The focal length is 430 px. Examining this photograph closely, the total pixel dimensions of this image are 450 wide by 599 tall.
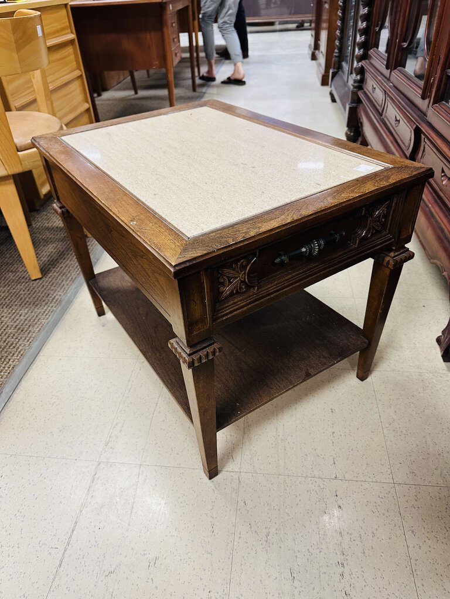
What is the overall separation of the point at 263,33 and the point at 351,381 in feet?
22.6

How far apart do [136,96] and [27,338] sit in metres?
3.06

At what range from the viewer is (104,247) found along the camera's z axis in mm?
957

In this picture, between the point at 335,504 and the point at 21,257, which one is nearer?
the point at 335,504

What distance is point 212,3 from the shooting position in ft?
12.1

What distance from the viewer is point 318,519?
0.87 metres

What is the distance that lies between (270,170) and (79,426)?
0.78 metres

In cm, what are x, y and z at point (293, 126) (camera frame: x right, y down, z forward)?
(17, -43, 105)

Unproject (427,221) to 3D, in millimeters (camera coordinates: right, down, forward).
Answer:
(619, -237, 1309)

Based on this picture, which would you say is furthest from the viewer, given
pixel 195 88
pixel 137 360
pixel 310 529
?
pixel 195 88

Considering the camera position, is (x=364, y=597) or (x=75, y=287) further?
(x=75, y=287)

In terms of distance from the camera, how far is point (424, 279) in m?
1.52

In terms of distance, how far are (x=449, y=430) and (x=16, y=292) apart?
1.44m

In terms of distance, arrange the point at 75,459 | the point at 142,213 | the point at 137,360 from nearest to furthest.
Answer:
the point at 142,213 < the point at 75,459 < the point at 137,360

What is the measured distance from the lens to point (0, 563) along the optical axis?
83cm

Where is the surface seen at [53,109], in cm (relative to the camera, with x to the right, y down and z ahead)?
(-75, -83, 187)

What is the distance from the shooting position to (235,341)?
42.6 inches

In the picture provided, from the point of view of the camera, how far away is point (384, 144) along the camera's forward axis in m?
1.77

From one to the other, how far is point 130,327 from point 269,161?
56cm

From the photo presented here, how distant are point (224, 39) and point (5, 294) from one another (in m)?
3.46

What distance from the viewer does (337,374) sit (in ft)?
3.89

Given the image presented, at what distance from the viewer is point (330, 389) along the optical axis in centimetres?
115
